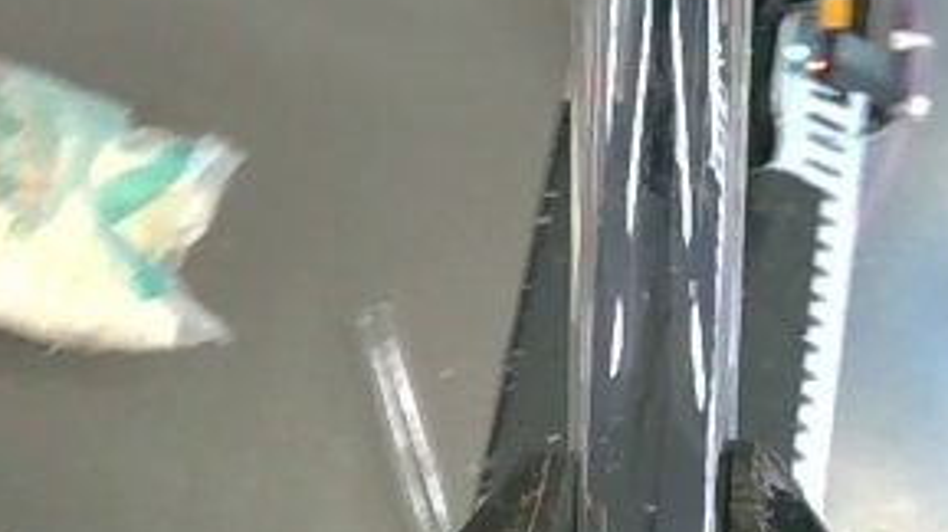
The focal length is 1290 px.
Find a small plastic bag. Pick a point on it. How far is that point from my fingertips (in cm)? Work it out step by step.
Where the fingertips would meet: at (648, 483), depth ~ 14.9 cm
Small plastic bag: at (44, 215), depth ~ 33.8 cm
Ahead = object depth - fingertip depth = 33.8 - 14.9 = 18.9 cm
Right of the fingertips ~ -15.9 cm
Down from the fingertips ~ -4.6 cm
Total distance = sqrt(ahead**2 + right**2 + down**2) = sqrt(18.9**2 + (-15.9)**2 + (-4.6)**2) = 25.1 cm
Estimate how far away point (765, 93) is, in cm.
50.5
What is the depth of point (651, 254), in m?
0.14
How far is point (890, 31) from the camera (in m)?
0.55
